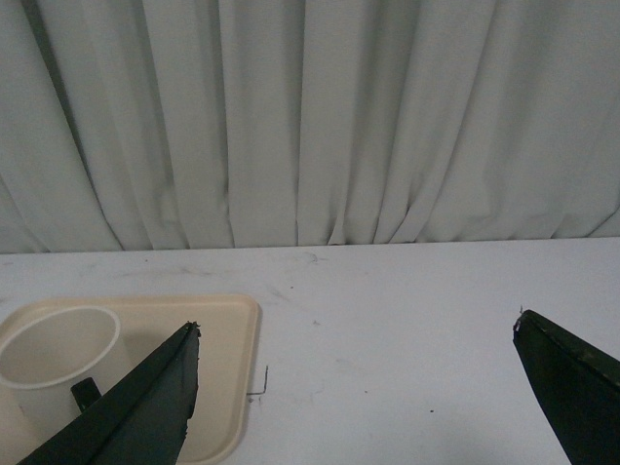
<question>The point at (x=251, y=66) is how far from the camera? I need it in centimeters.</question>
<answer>The depth is 44.6 centimeters.</answer>
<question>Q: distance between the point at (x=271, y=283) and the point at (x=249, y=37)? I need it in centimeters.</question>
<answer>Somewhere around 30.7 centimeters.</answer>
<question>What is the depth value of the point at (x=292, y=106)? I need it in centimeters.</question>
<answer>I'd say 48.3 centimeters.</answer>
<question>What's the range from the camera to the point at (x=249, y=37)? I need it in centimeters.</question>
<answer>Close to 42.7 centimeters.</answer>
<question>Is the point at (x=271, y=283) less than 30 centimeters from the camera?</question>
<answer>no</answer>
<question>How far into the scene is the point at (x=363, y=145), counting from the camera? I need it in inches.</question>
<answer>Somewhere near 20.3 inches.</answer>
